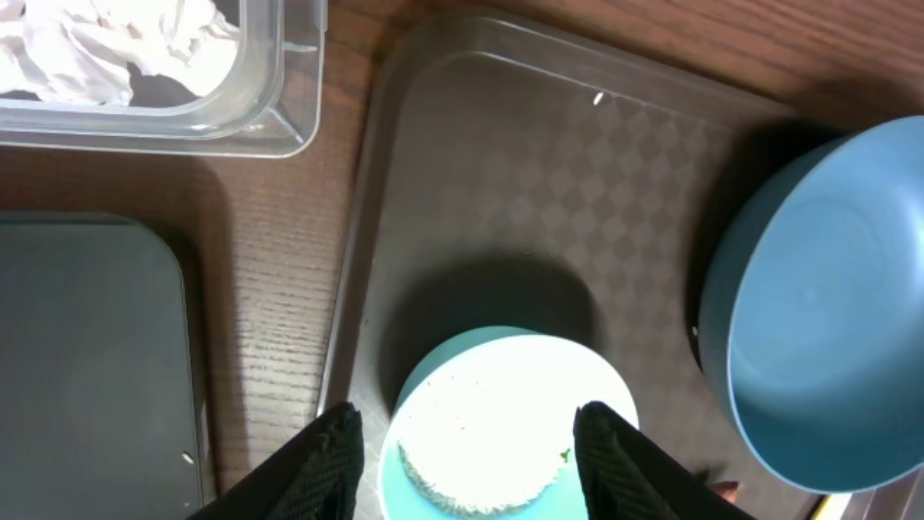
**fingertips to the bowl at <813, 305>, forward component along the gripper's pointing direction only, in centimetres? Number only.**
17.7

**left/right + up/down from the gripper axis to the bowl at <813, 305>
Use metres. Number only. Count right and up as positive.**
+0.217, -0.080

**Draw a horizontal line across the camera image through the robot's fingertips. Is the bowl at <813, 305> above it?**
yes

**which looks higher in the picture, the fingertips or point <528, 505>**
the fingertips

